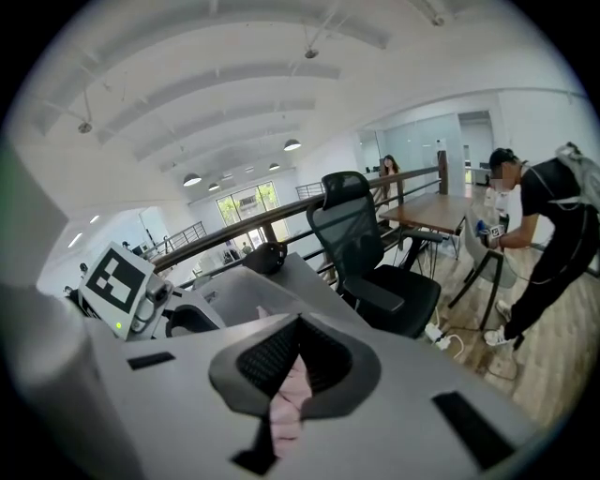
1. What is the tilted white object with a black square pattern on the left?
It is a panel with a black-and-white square marker on it.
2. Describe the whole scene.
A wide fisheye camera looks out over a gripper into a white room with a curved, beamed ceiling and hanging lamps. A person in dark clothes with a backpack leans over a chair on the right, and another person with long hair is farther back near a railing. Desks, a wooden table and large windows can also be seen.
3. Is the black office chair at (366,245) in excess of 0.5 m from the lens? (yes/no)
yes
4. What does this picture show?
It is a fisheye view of a bright indoor workspace, with a gripper holding pink material in front and people, a chair and a table beyond it.
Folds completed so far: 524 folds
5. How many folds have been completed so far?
524 folds have been completed so far.
